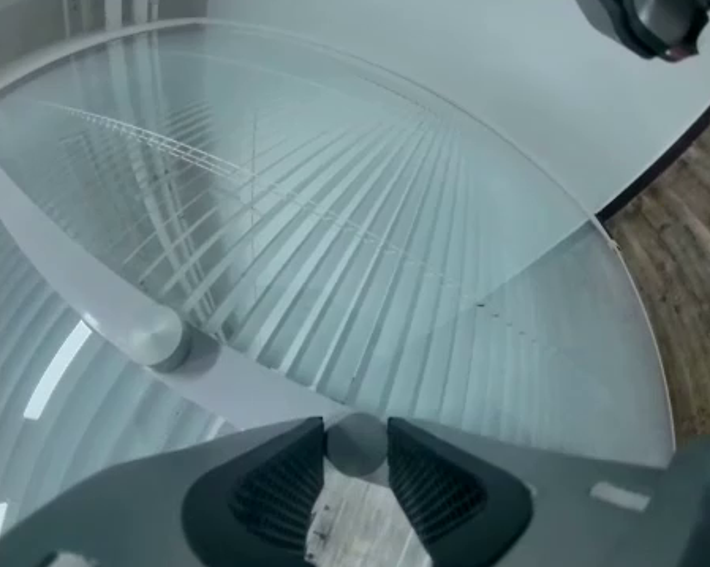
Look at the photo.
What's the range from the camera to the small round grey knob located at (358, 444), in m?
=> 0.095
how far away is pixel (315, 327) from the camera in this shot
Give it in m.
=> 0.151
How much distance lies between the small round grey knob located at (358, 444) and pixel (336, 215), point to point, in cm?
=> 18.8
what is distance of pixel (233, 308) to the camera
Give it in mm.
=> 139
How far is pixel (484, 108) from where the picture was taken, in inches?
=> 25.5
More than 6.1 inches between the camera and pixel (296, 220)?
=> yep
